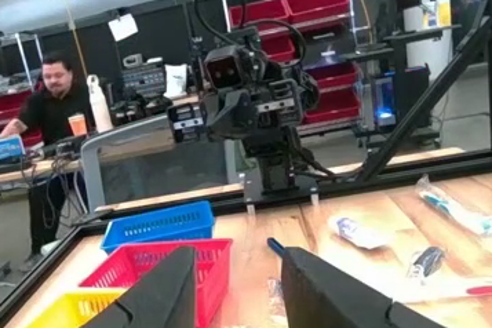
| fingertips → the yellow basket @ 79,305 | 39.6 cm |
